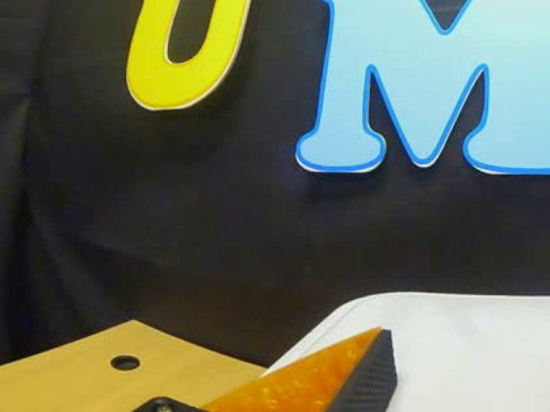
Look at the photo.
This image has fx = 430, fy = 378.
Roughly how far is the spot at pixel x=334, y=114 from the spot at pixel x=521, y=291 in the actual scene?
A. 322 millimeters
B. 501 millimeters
A. 322 millimeters

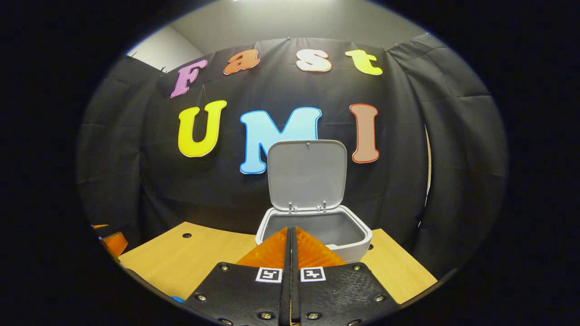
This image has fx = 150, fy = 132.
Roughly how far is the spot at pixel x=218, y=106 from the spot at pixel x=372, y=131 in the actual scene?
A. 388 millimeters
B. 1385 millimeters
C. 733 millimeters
C. 733 millimeters

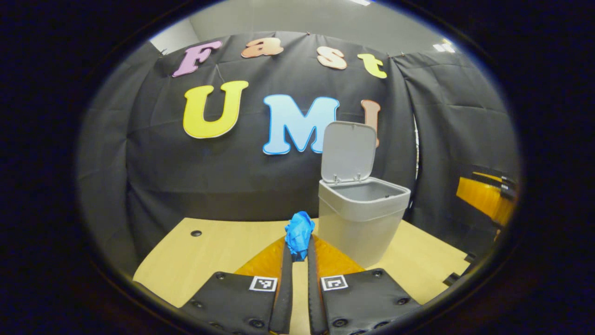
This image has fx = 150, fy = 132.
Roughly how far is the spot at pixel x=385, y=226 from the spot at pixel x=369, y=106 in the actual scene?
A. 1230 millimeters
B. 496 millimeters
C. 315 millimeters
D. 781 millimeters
D. 781 millimeters

